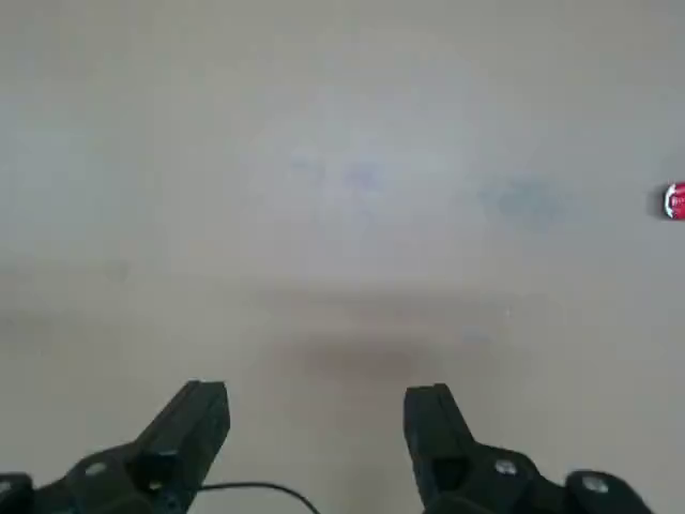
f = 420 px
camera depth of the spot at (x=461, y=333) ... 54.7 cm
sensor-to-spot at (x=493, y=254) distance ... 53.5 cm
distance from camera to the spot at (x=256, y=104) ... 53.0 cm
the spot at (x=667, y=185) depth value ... 51.9 cm
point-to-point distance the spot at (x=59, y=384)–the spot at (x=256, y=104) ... 47.6 cm
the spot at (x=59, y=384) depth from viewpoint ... 57.8 cm
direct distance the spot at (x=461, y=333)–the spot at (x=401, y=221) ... 16.9 cm
